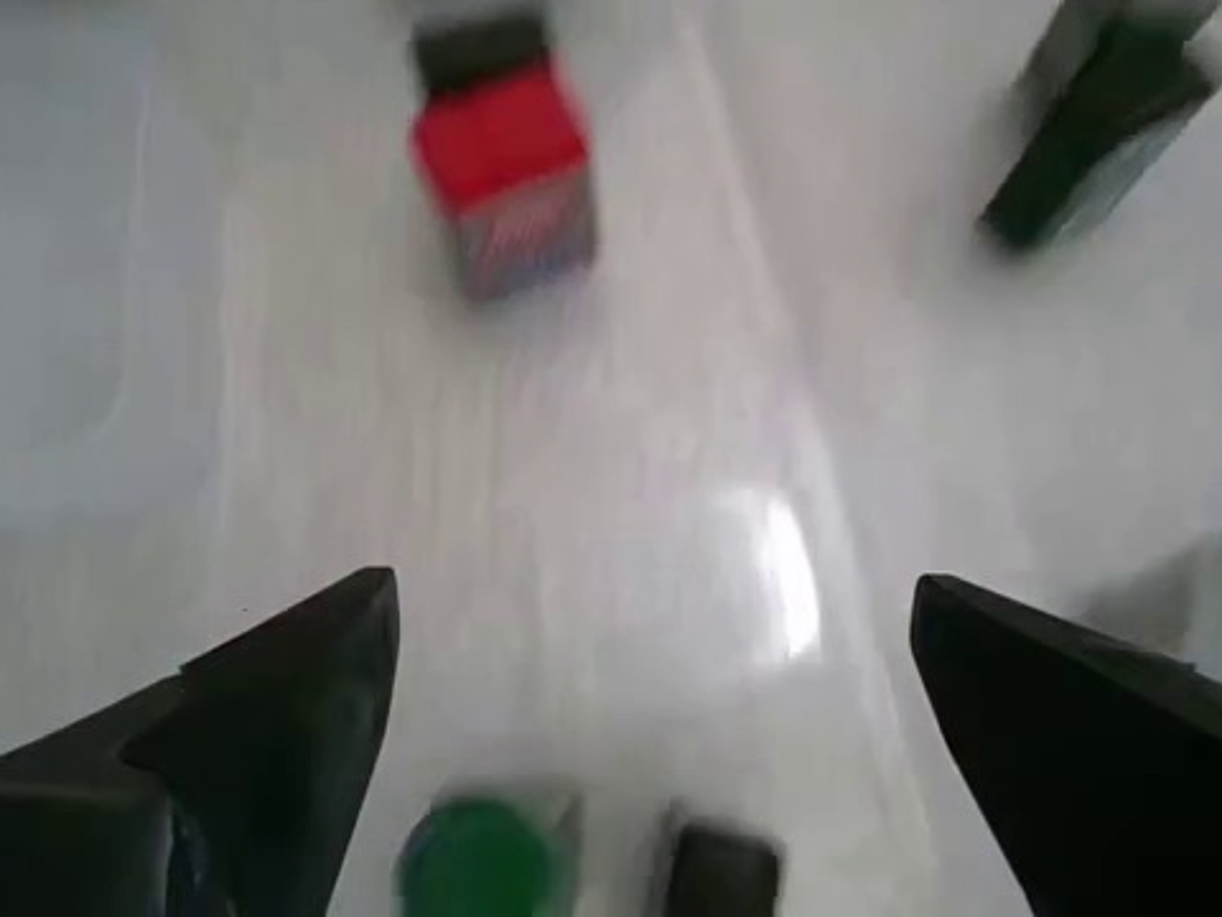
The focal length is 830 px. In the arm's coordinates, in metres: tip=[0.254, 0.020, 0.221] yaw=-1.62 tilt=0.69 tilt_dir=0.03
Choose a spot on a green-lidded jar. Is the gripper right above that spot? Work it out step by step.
Green-lidded jar: at (1141, 87)
Where the gripper would land: (651, 695)
Offset right in the picture ≈ 0.194 m
Offset up in the picture ≈ 0.222 m
Picture right, in the arm's axes = (cos(yaw), sin(yaw)) = (cos(-1.62), sin(-1.62)) = (-0.049, -0.999)
Picture up, in the arm's axes = (-sin(yaw), cos(yaw)) = (0.999, -0.049)
Move = offset right × picture right + offset up × picture up = 0.194 × (-0.049, -0.999) + 0.222 × (0.999, -0.049) = (0.212, -0.205) m
Target = tip + move = (0.254, 0.020) + (0.212, -0.205) = (0.466, -0.185) m
Distance to move = √(0.212² + (-0.205)²) = 0.295 m
Lined up (within 0.02 m)? 0.295 ≥ 0.02, so no
